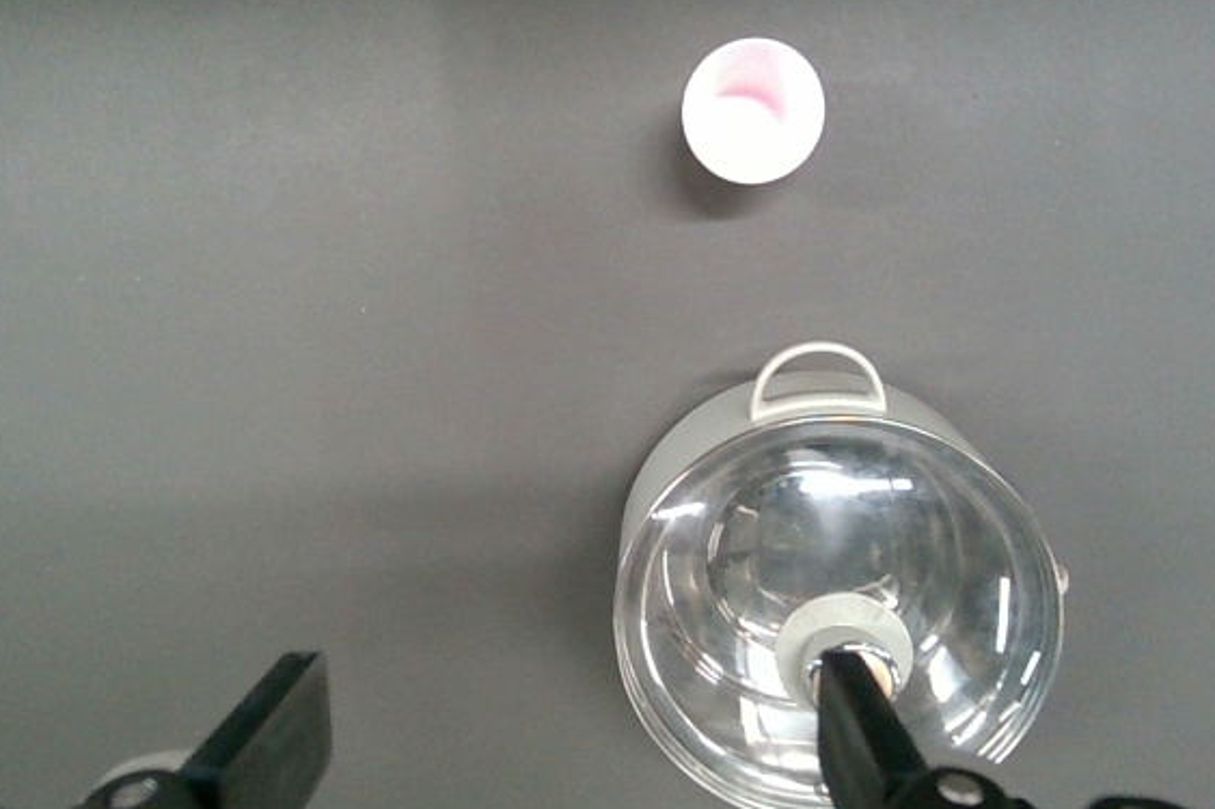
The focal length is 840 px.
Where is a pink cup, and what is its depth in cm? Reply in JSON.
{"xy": [754, 108], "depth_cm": 52.4}
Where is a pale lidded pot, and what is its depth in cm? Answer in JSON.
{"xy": [842, 600], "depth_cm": 42.1}
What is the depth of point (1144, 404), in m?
0.55
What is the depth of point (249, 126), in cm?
55.6
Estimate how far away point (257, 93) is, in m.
0.55
